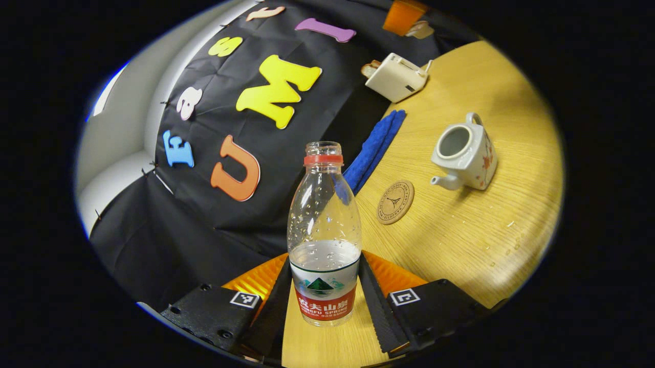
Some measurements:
**hey which is further back, the spot at (279,259) or the spot at (421,122)
Return JSON.**
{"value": "spot at (421,122)"}

**Given the spot at (317,304) and the spot at (402,160), return the one farther from the camera. Return JSON.**
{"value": "spot at (402,160)"}

**Judge whether the spot at (206,211) lies more than 20 in away from the camera. Return JSON.**
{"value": true}

**Quick one: depth of the spot at (376,206)? I need it in inches. Return JSON.**
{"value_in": 11.2}

